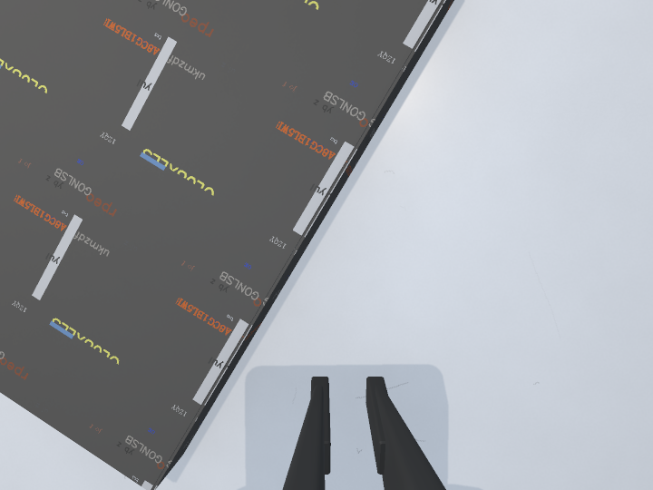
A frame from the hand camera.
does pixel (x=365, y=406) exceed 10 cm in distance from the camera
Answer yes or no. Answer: Yes
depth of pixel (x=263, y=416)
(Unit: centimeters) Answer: 16.9 cm
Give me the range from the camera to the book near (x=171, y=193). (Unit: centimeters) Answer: 14.2 cm
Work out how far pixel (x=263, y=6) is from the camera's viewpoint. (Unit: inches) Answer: 5.3 in
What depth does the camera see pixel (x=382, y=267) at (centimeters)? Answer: 16.1 cm
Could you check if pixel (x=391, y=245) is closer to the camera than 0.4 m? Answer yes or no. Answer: Yes
